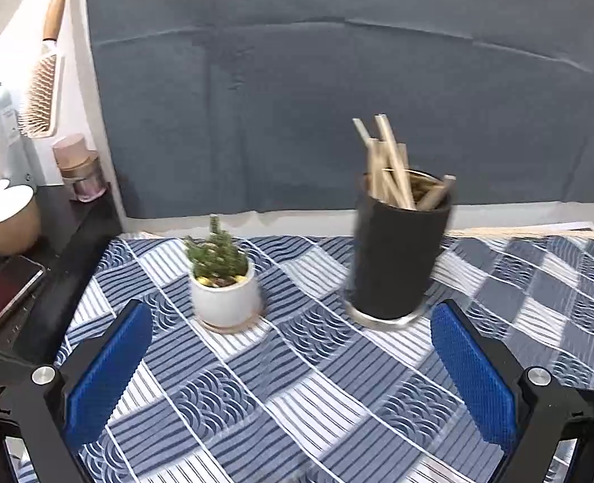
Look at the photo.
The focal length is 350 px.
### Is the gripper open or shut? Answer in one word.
Open

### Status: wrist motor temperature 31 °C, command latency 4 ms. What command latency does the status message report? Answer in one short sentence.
The command latency is 4 ms.

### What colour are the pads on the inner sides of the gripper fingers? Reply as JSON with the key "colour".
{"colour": "blue"}

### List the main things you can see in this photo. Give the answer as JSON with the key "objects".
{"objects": ["potted plant", "container holding sticks", "patterned cloth", "hairbrush", "phone", "gripper fingers", "dark backdrop"]}

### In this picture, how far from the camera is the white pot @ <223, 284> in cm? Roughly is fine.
36 cm

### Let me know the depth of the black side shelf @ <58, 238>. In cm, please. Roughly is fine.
41 cm

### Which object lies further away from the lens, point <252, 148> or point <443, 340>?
point <252, 148>

